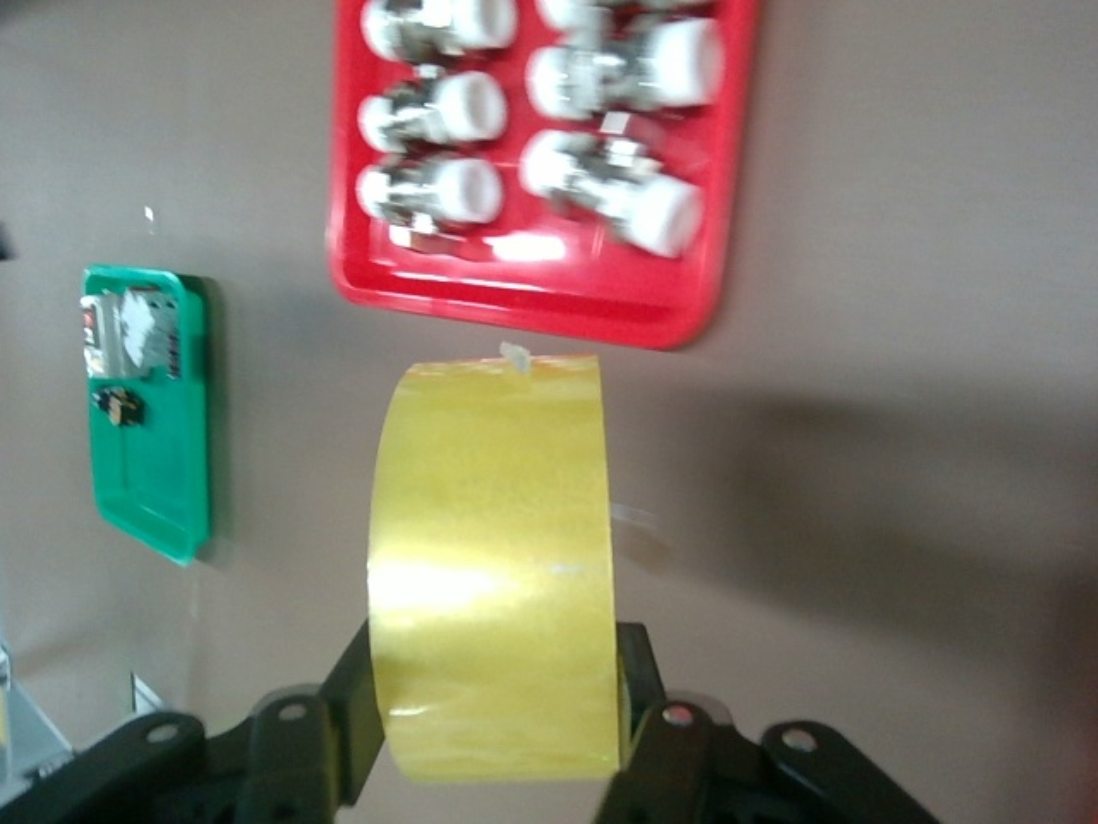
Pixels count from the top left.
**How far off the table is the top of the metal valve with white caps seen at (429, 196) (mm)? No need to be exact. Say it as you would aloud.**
forty-nine millimetres

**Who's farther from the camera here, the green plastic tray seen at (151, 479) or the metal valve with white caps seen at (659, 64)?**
the green plastic tray

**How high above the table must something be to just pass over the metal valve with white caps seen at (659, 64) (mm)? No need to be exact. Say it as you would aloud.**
fifty-three millimetres

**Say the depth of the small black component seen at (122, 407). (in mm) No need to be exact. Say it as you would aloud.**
eight hundred four millimetres

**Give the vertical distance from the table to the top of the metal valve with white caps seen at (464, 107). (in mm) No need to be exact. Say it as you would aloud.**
forty-nine millimetres

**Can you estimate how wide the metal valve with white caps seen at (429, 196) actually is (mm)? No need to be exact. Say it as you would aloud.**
fifty-one millimetres

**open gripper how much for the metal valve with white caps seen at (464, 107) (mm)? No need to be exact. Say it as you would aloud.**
forty-five millimetres

